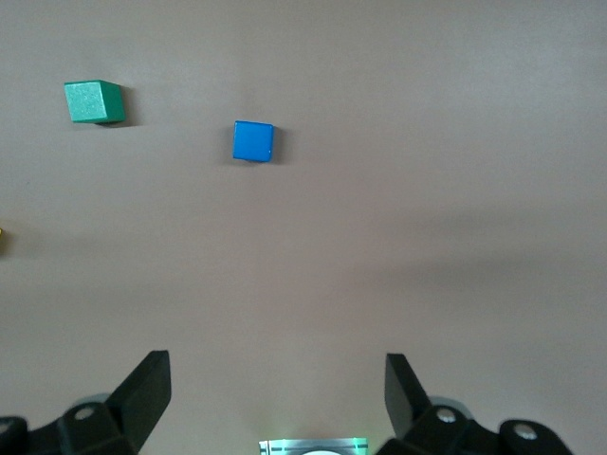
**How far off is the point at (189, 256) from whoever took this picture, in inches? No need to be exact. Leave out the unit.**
23

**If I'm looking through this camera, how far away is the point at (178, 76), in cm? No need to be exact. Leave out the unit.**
51

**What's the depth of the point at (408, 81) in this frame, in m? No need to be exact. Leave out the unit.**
0.51

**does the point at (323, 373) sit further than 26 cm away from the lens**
Yes

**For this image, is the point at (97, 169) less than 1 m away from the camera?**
Yes

